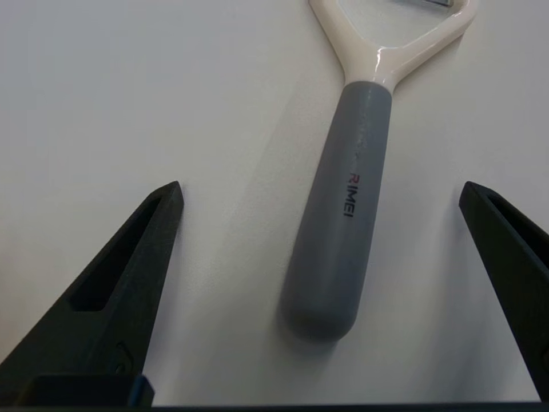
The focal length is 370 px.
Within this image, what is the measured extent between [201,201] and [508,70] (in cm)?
13.1

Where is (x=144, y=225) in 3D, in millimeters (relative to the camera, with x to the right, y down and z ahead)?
(-35, 5, 102)

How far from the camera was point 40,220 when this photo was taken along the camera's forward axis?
0.130m

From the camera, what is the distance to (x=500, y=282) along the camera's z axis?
9.4 centimetres

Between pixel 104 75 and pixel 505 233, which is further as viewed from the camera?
pixel 104 75

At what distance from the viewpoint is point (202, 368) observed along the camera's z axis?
0.121 meters

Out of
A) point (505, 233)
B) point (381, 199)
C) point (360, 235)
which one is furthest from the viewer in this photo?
point (381, 199)

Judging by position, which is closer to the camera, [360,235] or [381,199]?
[360,235]

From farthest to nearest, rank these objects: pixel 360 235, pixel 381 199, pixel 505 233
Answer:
pixel 381 199 → pixel 360 235 → pixel 505 233

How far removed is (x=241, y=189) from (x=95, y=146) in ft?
0.175

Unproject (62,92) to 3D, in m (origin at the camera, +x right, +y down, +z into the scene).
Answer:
(-0.076, -0.041, 0.138)

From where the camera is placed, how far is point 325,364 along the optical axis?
122 millimetres

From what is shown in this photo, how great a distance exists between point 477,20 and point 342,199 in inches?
4.04

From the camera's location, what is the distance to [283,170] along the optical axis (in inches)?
5.27

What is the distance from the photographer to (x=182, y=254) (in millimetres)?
128

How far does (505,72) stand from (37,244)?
7.30 inches

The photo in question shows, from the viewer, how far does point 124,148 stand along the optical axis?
0.135 m

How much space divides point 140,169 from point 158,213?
0.121 ft

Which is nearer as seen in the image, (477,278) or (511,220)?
(511,220)

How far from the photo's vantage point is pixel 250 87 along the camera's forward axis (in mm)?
140

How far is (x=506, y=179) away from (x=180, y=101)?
4.96 inches

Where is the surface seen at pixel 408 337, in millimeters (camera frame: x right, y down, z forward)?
(46, 46, 124)

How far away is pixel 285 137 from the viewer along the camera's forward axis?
13.6 cm
